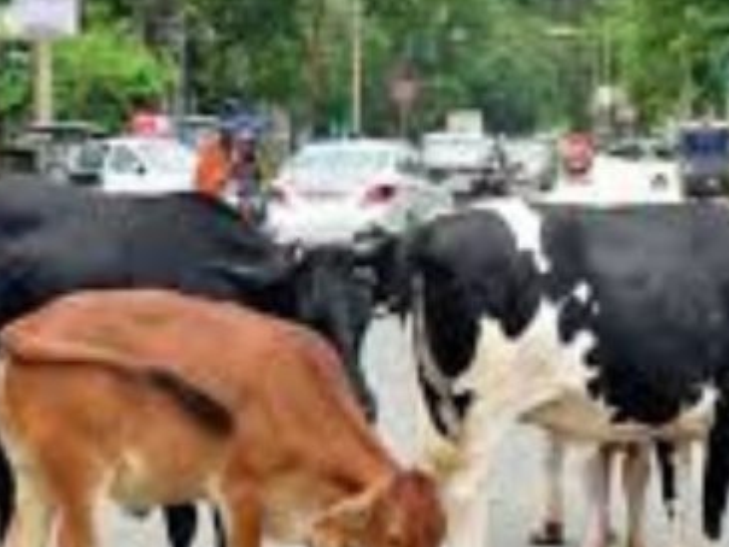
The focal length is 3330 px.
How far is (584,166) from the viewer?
2537 centimetres

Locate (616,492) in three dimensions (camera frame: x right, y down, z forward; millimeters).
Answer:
(1050, 913, 13868)

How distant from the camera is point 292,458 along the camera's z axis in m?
8.89

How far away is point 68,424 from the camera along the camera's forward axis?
29.5 ft

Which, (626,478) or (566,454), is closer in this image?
(626,478)

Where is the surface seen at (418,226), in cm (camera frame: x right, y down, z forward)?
(18, -16, 1109)

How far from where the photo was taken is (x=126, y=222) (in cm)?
1150

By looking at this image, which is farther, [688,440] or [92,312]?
[688,440]

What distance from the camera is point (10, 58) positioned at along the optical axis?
215 ft

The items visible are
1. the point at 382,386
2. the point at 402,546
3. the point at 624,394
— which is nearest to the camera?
the point at 402,546

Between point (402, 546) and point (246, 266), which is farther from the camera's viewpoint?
point (246, 266)

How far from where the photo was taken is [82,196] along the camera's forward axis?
458 inches

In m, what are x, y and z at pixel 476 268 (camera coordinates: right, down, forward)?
(0.37, -0.02, 10.95)

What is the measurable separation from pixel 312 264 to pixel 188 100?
210 ft

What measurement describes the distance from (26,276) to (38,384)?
2.56m

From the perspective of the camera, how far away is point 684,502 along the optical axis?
1190 cm

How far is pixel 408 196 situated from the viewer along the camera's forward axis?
39912mm

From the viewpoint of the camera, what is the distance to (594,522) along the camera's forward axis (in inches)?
477

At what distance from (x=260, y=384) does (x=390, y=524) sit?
0.54 m

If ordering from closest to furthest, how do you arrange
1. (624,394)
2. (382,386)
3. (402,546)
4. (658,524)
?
1. (402,546)
2. (624,394)
3. (658,524)
4. (382,386)

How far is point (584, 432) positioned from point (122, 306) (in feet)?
8.15

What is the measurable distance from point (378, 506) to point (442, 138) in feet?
223

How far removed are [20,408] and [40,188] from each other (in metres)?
2.80
